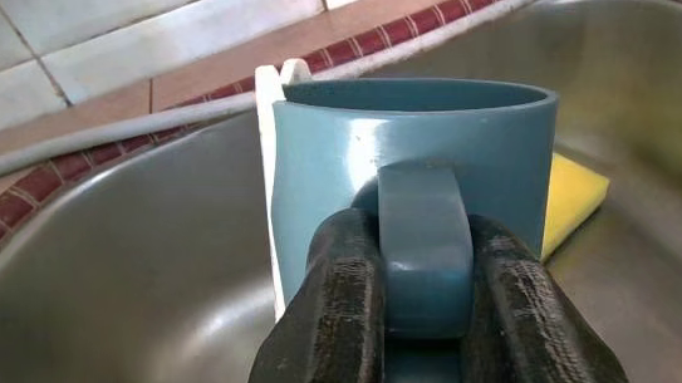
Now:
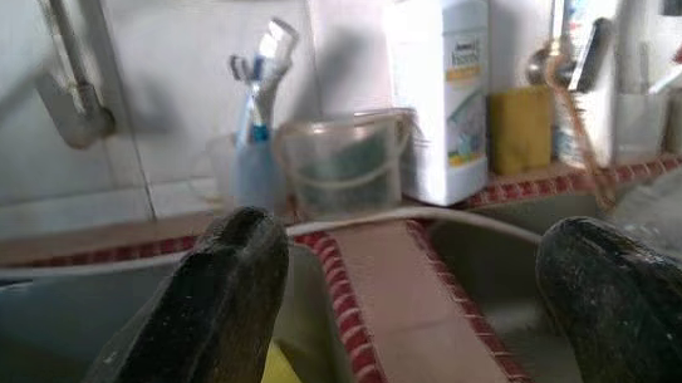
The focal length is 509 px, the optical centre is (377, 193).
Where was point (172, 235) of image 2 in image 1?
[390, 18]
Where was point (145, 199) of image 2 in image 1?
out of view
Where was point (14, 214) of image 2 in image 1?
[139, 39]
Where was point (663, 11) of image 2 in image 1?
out of view
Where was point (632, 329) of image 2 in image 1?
on the gripper
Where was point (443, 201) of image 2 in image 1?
out of view
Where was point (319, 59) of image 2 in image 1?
out of view
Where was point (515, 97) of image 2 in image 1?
out of view
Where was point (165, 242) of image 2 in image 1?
[390, 28]
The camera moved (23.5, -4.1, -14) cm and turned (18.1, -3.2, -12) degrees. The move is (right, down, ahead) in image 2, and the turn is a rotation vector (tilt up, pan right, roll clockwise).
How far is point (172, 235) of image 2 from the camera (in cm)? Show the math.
In image 1: (390, 18)
Lens distortion: small
With the camera's turn undone = (390, 18) rotated by (-18.1, 3.2, 12) degrees = (435, 193)
Parallax in x = 435 - 172 = 263 px
Pixels from centre = 435 - 377 = 58 px
Depth = (focal length × move right - pixels from centre × move ahead) / parallax = (509 × 23.5 - 58 × (-14)) / 263 = (11961.5 - (-812)) / 263 = 12773.5 / 263 = 48.6 cm
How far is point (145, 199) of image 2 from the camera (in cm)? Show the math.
In image 1: out of view, so can't triangulate
Depth ≈ 52.5 cm
